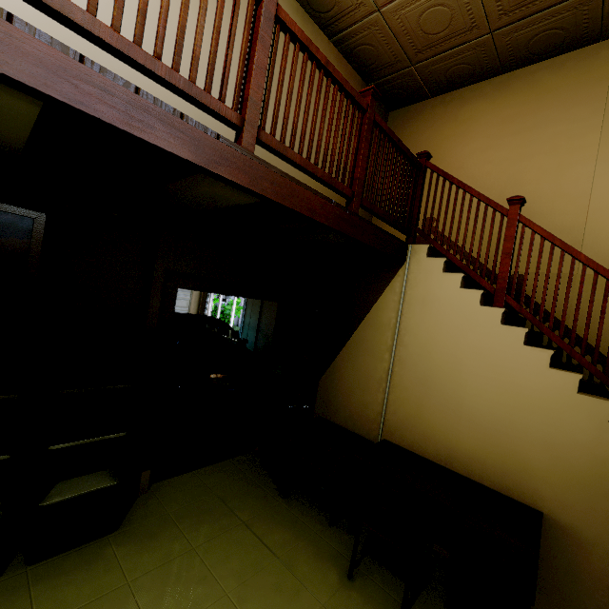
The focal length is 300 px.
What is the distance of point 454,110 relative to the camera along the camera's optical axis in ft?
15.5

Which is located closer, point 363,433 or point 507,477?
point 507,477

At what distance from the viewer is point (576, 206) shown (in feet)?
12.0

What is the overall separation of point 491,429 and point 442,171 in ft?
8.68

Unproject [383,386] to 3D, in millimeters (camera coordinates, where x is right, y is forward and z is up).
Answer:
(907, 3475, -939)

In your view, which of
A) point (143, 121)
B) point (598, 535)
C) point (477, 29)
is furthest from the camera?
point (477, 29)

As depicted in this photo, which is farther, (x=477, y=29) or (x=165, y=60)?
(x=477, y=29)

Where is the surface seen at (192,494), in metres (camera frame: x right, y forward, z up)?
(-1.17, 3.20, -1.99)

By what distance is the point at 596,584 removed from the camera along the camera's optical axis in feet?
7.29

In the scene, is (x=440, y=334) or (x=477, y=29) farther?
(x=477, y=29)

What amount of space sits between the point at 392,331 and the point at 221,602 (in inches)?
108

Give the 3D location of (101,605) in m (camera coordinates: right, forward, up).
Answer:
(-1.34, 2.00, -1.98)

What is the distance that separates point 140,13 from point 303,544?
12.5 feet

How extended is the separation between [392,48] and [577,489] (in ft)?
17.5

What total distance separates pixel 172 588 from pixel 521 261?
492 cm

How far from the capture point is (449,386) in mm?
3014

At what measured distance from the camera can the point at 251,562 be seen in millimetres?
2498

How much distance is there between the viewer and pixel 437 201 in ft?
15.7

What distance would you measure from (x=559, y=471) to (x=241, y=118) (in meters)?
3.44

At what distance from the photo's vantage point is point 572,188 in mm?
3691

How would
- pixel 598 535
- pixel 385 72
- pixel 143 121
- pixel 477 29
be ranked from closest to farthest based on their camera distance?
pixel 143 121 → pixel 598 535 → pixel 477 29 → pixel 385 72

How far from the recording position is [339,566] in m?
2.59

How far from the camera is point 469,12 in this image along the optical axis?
3.55m
